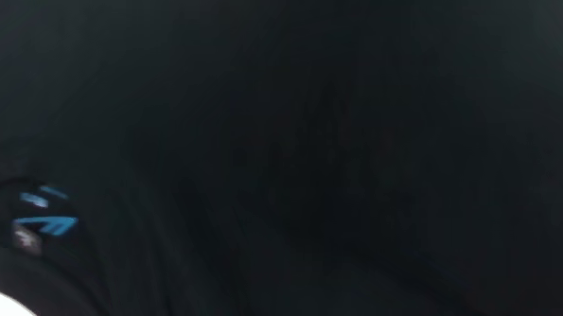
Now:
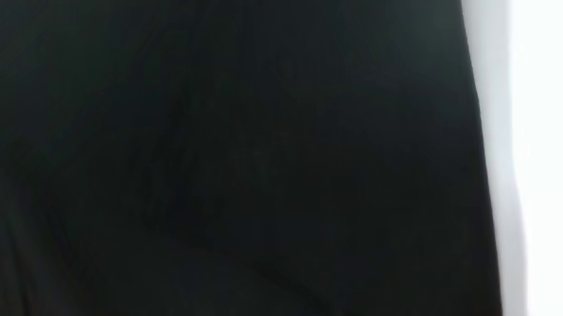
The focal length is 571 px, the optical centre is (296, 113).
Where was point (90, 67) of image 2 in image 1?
[226, 68]
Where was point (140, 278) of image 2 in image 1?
[280, 282]
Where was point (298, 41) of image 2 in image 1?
[448, 41]
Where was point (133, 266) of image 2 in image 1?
[273, 269]
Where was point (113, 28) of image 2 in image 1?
[248, 29]
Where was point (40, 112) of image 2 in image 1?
[177, 111]
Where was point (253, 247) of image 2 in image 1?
[400, 258]
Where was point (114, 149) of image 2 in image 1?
[251, 150]
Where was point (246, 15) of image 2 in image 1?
[390, 15]
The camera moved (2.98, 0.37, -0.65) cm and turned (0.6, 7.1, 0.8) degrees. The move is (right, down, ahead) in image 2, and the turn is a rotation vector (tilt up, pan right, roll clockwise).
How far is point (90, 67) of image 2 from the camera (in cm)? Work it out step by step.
In image 1: (226, 68)
Lens distortion: small
Without the rotation = (226, 68) rotated by (-0.6, -7.1, -0.8) degrees = (152, 75)
Disparity in x = 152 - 90 = 62 px
Pixels from centre = 152 - 296 = -144 px
Depth = (focal length · move right - pixels from centre · move ahead) / disparity = (571 · 2.98 - (-144) · (-0.65)) / 62 = (1701.58 - 93.6) / 62 = 1607.98 / 62 = 25.9 cm
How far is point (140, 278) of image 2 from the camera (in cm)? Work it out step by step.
In image 1: (280, 282)
Lens distortion: small
Without the rotation = (280, 282) rotated by (-0.6, -7.1, -0.8) degrees = (211, 291)
Disparity in x = 211 - 140 = 71 px
Pixels from centre = 211 - 296 = -85 px
Depth = (focal length · move right - pixels from centre · move ahead) / disparity = (571 · 2.98 - (-85) · (-0.65)) / 71 = (1701.58 - 55.25) / 71 = 1646.33 / 71 = 23.2 cm
